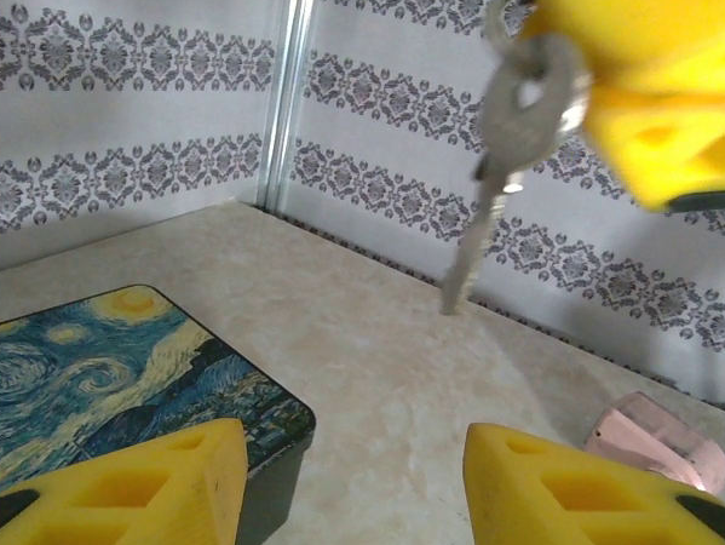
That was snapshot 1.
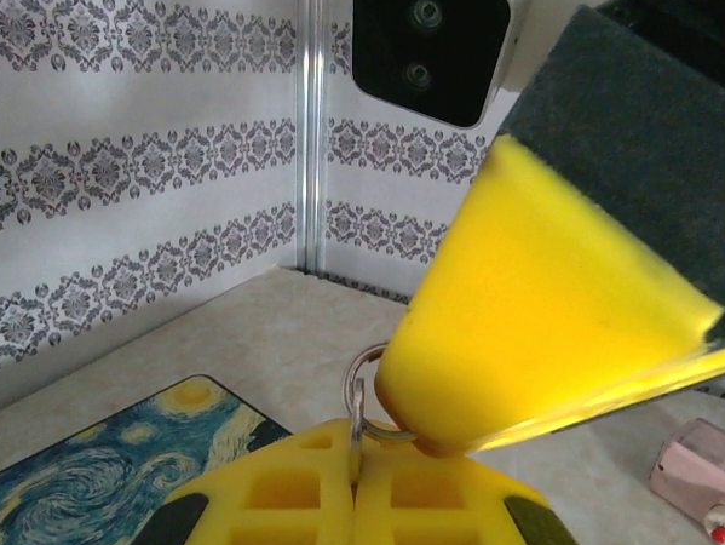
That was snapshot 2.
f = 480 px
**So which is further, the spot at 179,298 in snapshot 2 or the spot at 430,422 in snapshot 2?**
the spot at 179,298 in snapshot 2

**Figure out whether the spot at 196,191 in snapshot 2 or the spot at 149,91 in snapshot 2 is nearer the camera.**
the spot at 149,91 in snapshot 2

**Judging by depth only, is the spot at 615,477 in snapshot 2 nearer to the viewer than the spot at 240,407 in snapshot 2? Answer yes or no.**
no

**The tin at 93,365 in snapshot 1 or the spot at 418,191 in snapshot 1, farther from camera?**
the spot at 418,191 in snapshot 1

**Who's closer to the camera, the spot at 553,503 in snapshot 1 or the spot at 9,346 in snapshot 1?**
the spot at 553,503 in snapshot 1

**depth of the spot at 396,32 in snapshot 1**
64cm

